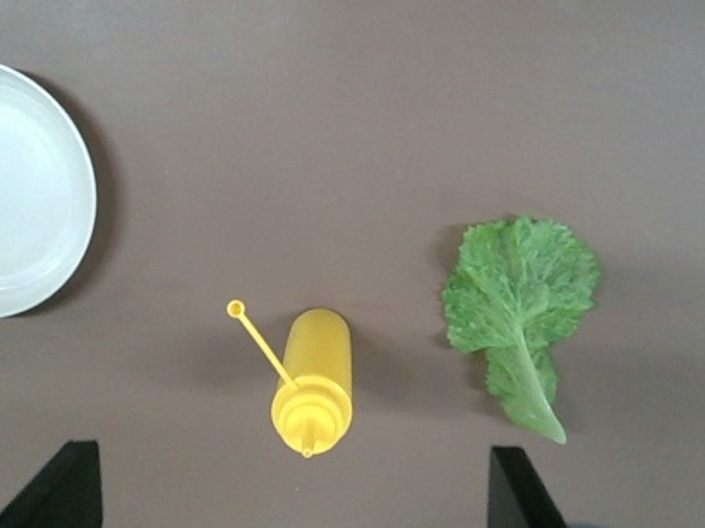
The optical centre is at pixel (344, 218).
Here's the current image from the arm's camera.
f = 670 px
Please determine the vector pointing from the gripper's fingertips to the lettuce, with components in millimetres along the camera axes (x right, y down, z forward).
(140, -4, 332)
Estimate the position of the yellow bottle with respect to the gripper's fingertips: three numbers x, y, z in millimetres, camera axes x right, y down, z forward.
(-8, 49, 216)
